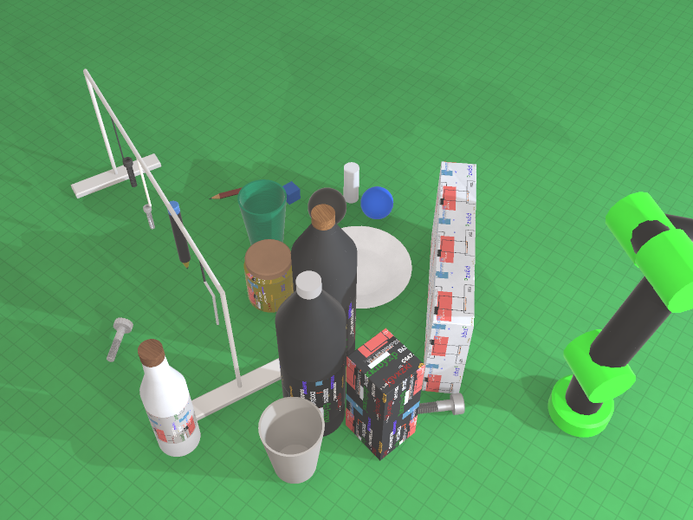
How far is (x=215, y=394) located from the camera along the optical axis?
1.20 m

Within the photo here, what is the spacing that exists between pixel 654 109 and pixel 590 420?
748 mm

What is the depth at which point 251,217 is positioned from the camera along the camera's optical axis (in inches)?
51.05

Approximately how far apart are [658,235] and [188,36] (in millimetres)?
1152

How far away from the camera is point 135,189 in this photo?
1.48 m

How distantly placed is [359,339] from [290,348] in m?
0.29

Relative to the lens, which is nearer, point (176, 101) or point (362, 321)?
point (362, 321)

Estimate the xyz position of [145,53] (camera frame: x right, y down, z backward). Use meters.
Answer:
(-0.420, -0.433, -1.722)

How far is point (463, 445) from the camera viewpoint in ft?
3.82

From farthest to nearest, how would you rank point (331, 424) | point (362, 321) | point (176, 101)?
point (176, 101) → point (362, 321) → point (331, 424)

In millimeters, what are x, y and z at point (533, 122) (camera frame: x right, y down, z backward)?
(362, -266, -1593)

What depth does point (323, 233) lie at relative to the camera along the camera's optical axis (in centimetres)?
103.0

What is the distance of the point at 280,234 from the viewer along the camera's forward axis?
135.2 cm

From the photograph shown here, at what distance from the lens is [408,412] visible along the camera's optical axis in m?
1.10

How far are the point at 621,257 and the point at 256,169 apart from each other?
66.0cm

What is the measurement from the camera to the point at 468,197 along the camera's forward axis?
4.005 feet

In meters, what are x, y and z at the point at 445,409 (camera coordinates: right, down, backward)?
(0.143, 0.215, -1.182)

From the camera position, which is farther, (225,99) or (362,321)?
(225,99)

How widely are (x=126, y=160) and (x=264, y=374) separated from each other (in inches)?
16.55

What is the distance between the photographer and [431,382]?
119.9 centimetres

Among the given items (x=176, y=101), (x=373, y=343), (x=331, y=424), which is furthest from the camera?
(x=176, y=101)

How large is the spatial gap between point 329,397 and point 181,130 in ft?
2.33

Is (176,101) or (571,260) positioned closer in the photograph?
(571,260)
